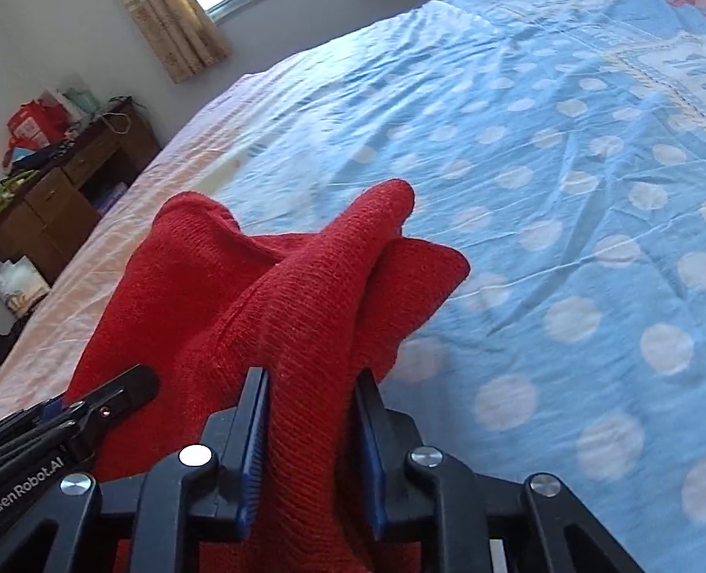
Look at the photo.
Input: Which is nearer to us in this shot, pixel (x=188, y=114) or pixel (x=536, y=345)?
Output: pixel (x=536, y=345)
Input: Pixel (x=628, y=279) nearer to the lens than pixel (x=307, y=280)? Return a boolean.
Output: false
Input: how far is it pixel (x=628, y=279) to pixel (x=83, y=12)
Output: 260.7 cm
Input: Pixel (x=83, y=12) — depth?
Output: 147.7 cm
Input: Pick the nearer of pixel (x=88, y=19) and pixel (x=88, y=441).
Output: pixel (x=88, y=441)
